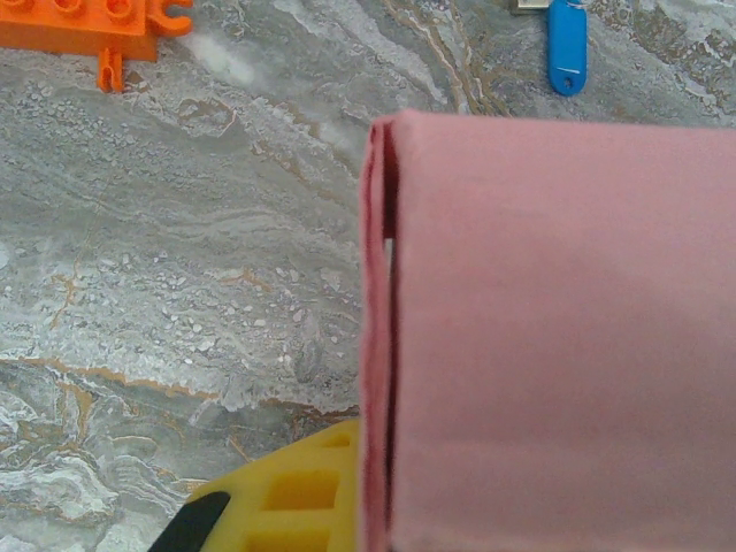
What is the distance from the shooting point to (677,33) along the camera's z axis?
0.244 meters

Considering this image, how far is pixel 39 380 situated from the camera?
0.167 m

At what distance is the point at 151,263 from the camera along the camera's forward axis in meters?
0.178

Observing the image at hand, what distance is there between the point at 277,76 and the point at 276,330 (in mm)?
108

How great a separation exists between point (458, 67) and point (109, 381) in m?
0.203

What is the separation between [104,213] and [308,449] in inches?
5.77

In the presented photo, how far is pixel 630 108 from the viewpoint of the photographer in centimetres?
23.5

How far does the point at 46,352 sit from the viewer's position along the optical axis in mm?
168

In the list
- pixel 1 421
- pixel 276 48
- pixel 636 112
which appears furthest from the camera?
pixel 636 112

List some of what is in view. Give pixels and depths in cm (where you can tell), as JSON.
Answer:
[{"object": "orange toy brick", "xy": [81, 23], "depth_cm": 15.9}, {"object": "blue key tag", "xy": [566, 47], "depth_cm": 22.1}, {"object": "pink card", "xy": [552, 345]}]

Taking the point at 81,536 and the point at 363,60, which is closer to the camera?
the point at 81,536

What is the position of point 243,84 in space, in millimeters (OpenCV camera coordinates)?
(-55, -81, 189)

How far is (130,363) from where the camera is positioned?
6.86 inches

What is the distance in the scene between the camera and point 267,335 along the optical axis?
0.187 m

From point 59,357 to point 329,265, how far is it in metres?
0.109

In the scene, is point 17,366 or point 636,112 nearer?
point 17,366

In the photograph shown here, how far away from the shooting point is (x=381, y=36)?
8.05 inches

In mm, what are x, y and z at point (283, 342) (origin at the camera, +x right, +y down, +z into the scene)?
(-38, 27, 188)
